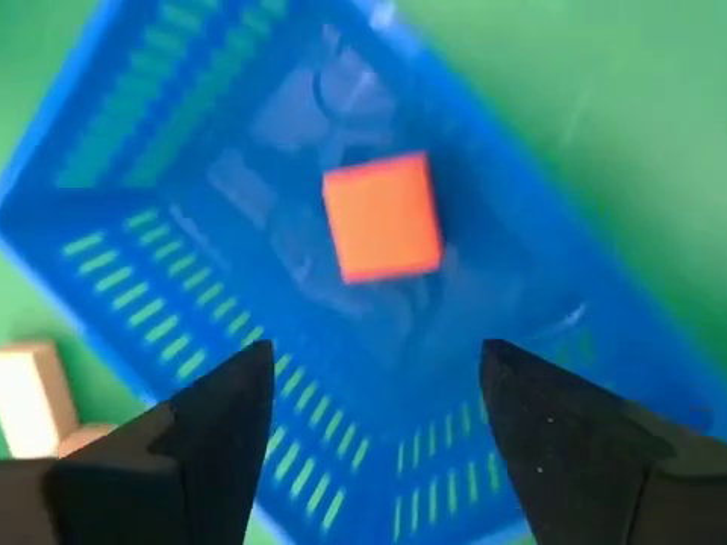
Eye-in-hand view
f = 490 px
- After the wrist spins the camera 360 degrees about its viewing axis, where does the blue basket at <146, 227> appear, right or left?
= left
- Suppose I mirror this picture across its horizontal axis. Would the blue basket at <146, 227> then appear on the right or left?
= left
